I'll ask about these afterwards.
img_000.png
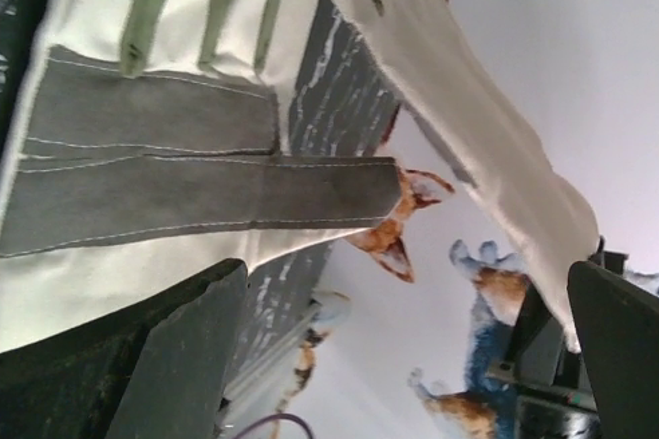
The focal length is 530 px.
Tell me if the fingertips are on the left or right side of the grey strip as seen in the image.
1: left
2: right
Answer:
2
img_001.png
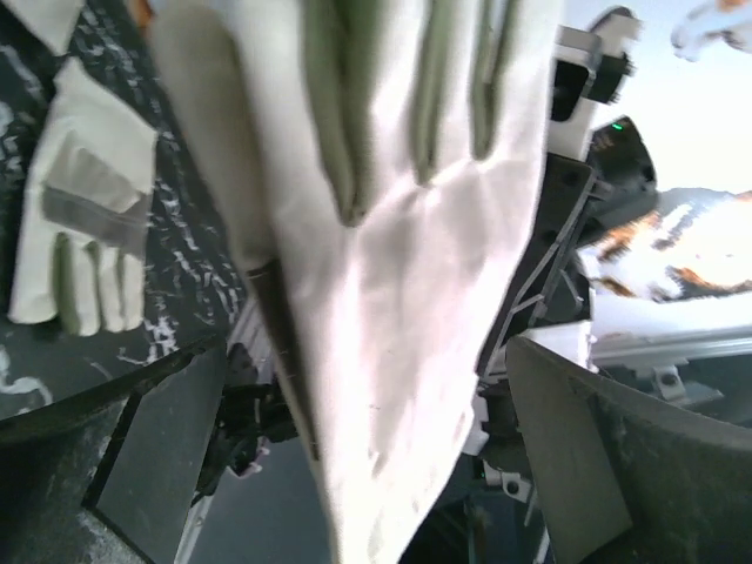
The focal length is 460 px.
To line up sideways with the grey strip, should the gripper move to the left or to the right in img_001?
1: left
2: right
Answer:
1
